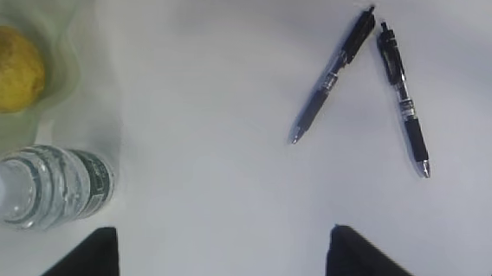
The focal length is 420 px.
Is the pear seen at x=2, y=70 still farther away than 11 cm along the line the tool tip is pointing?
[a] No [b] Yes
[b] Yes

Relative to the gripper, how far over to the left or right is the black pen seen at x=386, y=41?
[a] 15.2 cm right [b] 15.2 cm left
[a] 15.2 cm right

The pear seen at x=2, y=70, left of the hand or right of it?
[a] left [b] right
[a] left

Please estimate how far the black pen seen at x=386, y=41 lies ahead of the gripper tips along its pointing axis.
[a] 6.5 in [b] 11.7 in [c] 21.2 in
[b] 11.7 in

